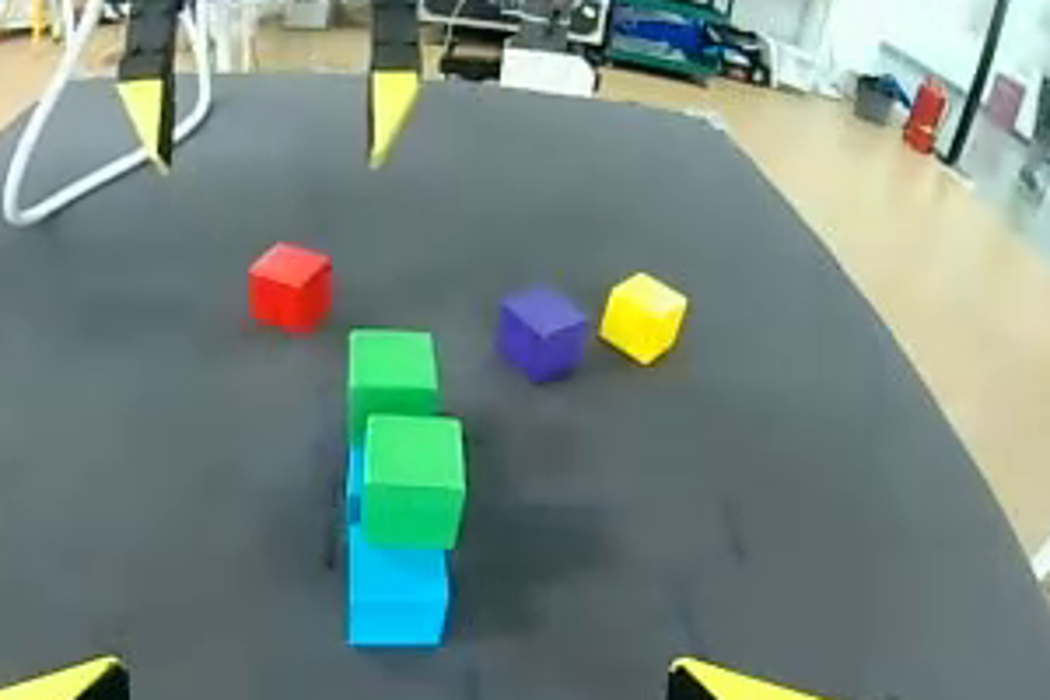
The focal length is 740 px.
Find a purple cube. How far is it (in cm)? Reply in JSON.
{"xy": [547, 334], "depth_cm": 32.9}
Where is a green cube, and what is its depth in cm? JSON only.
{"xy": [414, 453], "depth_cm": 22.2}
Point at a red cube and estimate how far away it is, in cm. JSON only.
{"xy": [288, 281], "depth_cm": 34.1}
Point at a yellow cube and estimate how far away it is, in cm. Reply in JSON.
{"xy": [649, 313], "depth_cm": 35.2}
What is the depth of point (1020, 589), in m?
0.267
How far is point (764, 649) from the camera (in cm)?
24.4
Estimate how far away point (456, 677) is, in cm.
23.1
